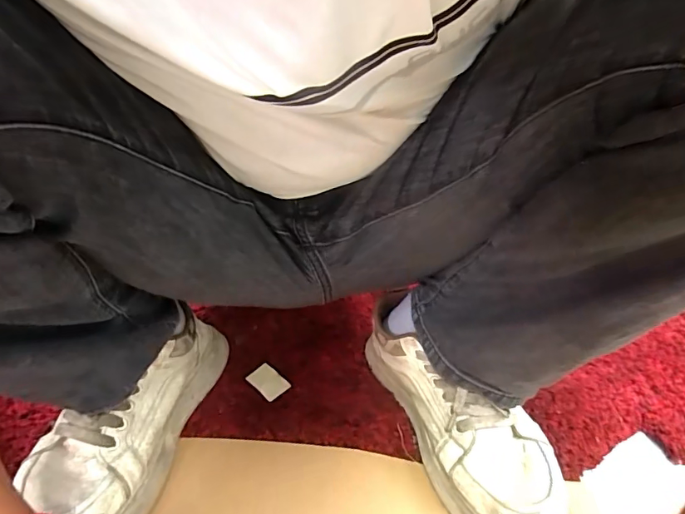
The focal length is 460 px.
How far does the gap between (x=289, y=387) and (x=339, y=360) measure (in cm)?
7.2

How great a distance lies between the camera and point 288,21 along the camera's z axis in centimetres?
18.0

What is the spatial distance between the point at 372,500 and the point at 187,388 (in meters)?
0.218

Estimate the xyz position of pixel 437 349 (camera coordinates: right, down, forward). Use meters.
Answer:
(0.085, 0.083, 0.416)

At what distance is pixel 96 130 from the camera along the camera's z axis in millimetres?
203

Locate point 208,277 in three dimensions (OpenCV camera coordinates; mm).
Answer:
(-100, 15, 344)

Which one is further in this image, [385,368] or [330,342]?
[330,342]

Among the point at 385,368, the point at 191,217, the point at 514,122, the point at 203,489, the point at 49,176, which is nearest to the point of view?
the point at 49,176

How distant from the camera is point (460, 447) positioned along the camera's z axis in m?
0.402

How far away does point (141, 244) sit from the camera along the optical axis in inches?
10.74

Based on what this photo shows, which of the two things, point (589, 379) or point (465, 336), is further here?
point (589, 379)

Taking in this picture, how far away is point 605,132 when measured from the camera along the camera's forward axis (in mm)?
239

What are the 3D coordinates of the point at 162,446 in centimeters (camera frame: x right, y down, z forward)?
(-16.5, 17.3, 42.5)

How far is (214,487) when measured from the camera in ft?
1.365

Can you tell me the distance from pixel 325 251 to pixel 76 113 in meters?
0.218

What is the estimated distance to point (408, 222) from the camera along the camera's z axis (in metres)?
0.340

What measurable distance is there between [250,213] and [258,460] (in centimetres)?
24.3

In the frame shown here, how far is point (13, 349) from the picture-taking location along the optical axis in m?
0.274

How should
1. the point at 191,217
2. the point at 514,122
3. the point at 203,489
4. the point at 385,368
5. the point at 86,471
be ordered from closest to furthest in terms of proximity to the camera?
the point at 514,122 < the point at 191,217 < the point at 86,471 < the point at 203,489 < the point at 385,368

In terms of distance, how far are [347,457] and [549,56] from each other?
373mm

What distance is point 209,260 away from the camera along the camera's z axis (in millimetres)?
330

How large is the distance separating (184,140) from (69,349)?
16.2cm

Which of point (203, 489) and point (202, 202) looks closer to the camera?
point (202, 202)
